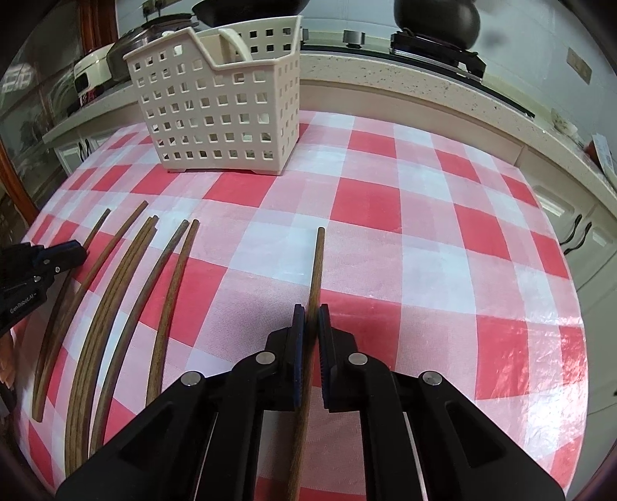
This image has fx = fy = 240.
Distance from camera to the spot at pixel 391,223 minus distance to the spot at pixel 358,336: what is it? 51 mm behind.
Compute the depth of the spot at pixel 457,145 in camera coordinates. 276 mm, roughly.
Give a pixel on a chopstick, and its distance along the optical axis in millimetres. 316,262, 154 mm
